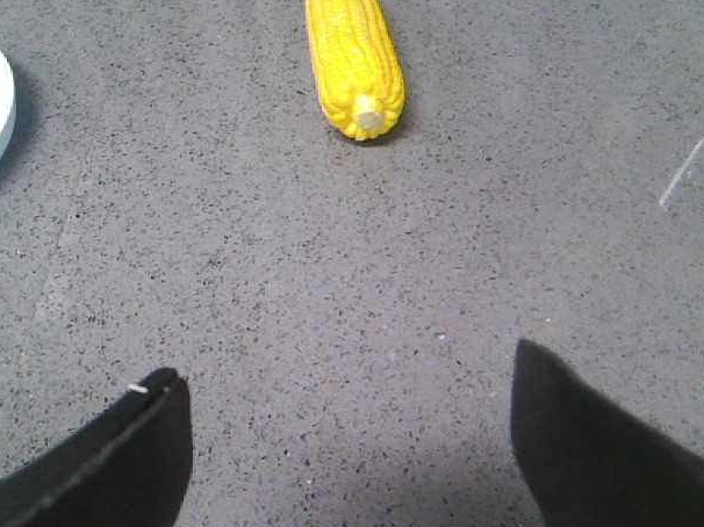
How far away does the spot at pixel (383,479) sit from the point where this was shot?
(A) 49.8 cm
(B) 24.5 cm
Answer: (B) 24.5 cm
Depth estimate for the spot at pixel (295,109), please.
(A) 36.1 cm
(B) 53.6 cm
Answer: (A) 36.1 cm
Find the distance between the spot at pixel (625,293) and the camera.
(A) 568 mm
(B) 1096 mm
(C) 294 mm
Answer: (C) 294 mm
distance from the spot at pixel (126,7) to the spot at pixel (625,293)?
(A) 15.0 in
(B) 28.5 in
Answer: (A) 15.0 in
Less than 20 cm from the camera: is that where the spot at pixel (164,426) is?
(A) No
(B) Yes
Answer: (B) Yes
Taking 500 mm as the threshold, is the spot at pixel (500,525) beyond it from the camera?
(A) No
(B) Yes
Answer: (A) No
